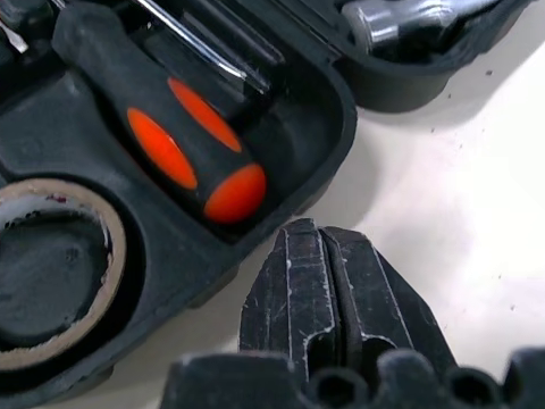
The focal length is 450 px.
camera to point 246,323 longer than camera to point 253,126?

no

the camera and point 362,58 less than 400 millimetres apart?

yes

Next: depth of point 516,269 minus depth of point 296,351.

Behind point 296,351, at a greater camera distance, sits point 516,269, by 81 millimetres.

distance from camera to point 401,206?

The distance from the camera to point 401,206 is 152 millimetres.

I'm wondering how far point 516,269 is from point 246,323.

Taking depth into account, point 246,323 and point 516,269 are 109 millimetres apart.

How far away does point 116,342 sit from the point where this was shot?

The camera sees point 116,342 at a depth of 109 millimetres.

